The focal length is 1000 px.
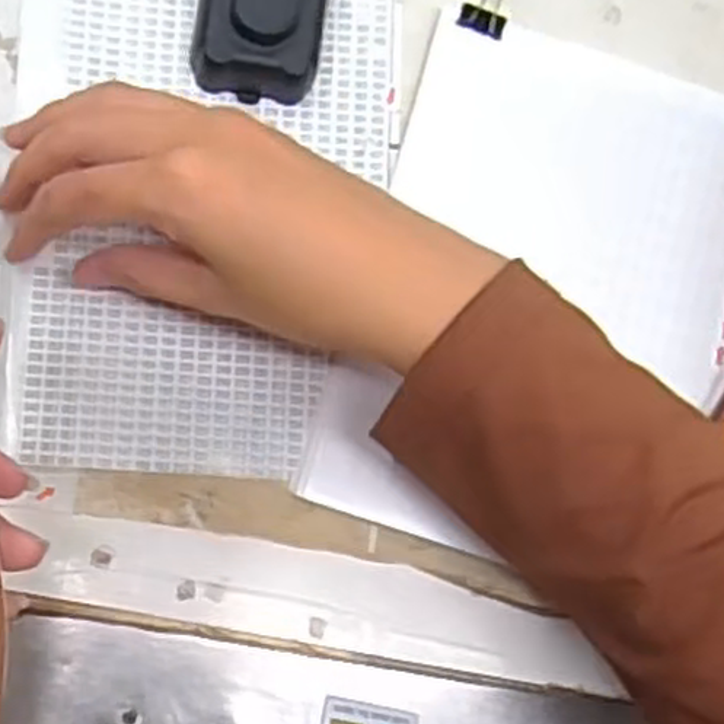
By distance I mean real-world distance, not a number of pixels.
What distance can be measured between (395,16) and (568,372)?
186mm

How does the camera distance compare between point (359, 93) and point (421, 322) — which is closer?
point (421, 322)

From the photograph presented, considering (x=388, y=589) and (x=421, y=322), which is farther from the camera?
(x=388, y=589)

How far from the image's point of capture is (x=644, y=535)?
31.4 cm

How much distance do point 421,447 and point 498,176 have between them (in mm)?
138

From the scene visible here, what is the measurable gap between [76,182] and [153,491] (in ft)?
0.39

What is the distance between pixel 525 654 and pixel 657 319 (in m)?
0.14

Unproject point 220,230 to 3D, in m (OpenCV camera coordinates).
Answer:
(-0.045, -0.041, 0.315)

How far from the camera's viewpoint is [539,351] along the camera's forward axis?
0.33 meters

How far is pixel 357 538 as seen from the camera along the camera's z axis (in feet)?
1.27

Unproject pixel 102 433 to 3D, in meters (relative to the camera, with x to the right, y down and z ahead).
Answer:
(-0.098, 0.027, 0.369)

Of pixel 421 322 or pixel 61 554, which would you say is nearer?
pixel 421 322

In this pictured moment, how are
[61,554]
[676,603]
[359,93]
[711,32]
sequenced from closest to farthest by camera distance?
[676,603] → [61,554] → [359,93] → [711,32]

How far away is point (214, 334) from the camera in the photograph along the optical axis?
38.8 cm

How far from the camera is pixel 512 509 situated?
331mm

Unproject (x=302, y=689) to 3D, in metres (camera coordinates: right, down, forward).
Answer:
(-0.024, 0.130, 0.393)

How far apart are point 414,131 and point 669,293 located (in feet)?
0.40

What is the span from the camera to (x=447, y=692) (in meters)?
0.41

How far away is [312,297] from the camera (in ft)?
1.06

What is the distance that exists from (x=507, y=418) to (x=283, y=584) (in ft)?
0.37

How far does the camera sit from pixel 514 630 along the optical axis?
39.3 cm

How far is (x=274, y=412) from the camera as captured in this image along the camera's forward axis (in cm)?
38.8

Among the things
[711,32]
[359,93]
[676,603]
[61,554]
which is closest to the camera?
[676,603]
